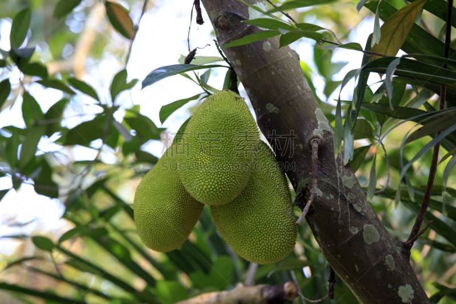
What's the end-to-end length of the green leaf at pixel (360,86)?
roughly 228 mm
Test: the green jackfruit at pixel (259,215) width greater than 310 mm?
no
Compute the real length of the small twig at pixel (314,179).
roughly 212 mm
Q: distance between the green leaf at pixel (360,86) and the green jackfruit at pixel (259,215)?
roughly 436 mm
